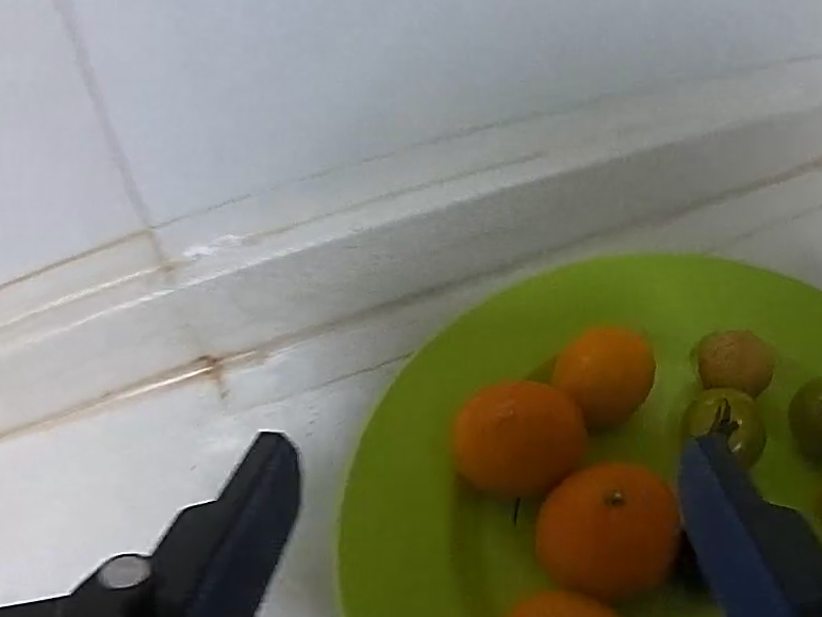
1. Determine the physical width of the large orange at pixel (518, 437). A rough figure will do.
0.04 metres
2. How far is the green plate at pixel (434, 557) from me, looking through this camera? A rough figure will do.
0.18 metres
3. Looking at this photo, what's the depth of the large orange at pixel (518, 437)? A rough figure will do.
0.19 metres
